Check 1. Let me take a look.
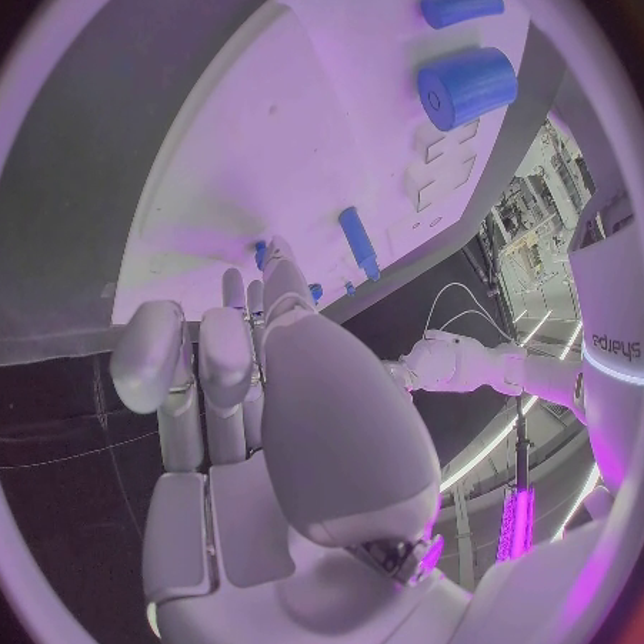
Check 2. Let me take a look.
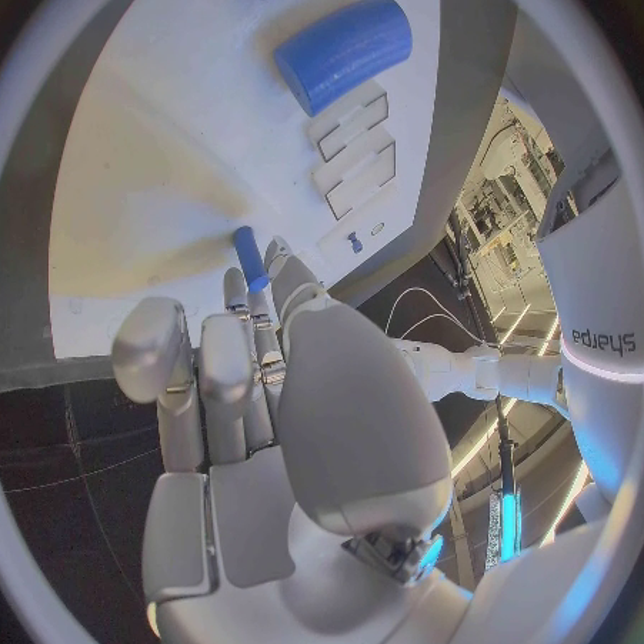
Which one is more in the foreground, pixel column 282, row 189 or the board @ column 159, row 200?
That would be the board @ column 159, row 200.
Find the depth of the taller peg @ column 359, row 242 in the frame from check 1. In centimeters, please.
I'd estimate 14.2 centimetres.
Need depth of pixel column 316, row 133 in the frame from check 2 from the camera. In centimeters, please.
10.4 centimetres.
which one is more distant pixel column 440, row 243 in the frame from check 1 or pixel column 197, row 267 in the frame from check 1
I'd go with pixel column 440, row 243 in the frame from check 1.
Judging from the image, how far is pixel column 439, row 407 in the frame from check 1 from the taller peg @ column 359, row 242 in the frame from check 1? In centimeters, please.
The distance is about 109.1 centimetres.
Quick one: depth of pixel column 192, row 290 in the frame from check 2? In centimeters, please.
About 16.6 centimetres.
